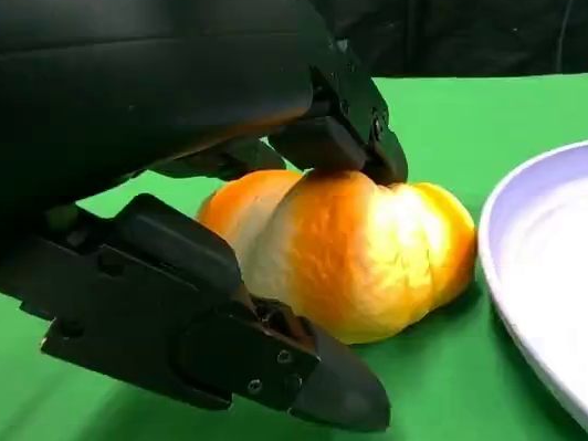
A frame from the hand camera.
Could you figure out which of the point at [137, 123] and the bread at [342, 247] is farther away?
the bread at [342, 247]
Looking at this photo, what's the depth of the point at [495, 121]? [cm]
29.9 cm
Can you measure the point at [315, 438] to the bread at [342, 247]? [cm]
5.3 cm
